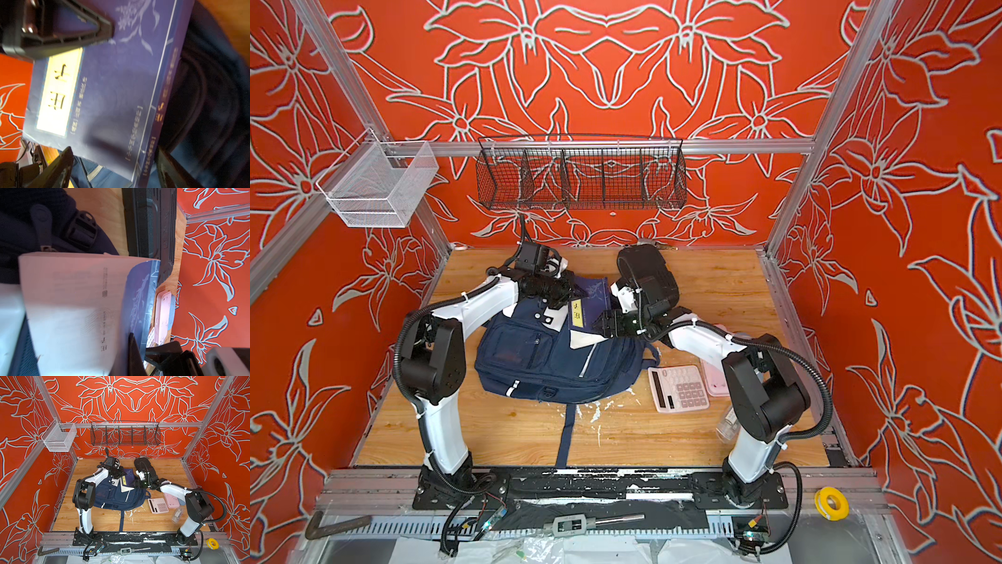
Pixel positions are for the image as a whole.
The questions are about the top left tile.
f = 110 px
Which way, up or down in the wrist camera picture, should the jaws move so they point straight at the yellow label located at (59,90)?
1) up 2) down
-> 1
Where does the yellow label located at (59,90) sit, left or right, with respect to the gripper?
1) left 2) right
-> 1
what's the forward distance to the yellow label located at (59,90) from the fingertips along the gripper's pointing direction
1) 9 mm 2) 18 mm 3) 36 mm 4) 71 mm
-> 3
